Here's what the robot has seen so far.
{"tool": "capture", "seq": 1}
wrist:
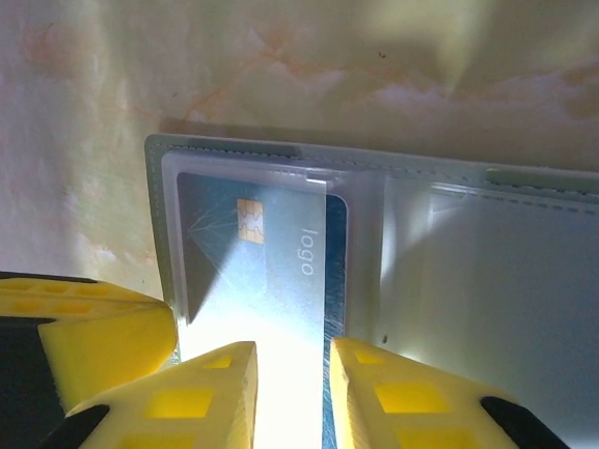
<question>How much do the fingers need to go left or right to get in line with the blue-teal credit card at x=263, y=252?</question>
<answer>Left 0.8 centimeters.</answer>
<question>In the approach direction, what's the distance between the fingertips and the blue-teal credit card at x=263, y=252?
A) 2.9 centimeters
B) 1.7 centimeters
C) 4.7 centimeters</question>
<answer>B) 1.7 centimeters</answer>
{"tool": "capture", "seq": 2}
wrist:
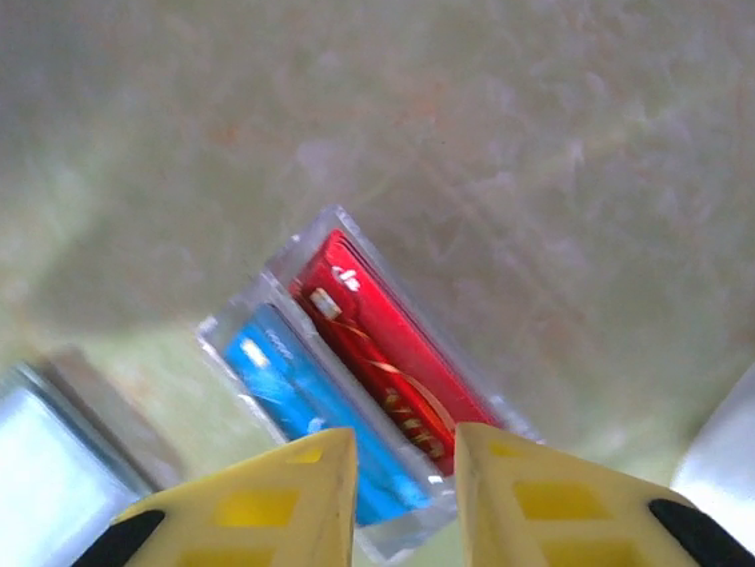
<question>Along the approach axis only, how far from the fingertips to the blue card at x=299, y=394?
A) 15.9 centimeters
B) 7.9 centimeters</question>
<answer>B) 7.9 centimeters</answer>
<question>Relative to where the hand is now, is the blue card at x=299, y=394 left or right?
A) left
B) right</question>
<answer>A) left</answer>
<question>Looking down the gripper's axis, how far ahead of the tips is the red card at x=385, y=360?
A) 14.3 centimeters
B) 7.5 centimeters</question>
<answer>B) 7.5 centimeters</answer>
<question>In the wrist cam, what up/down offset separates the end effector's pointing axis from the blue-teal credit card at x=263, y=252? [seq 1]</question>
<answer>Up 1.8 centimeters.</answer>
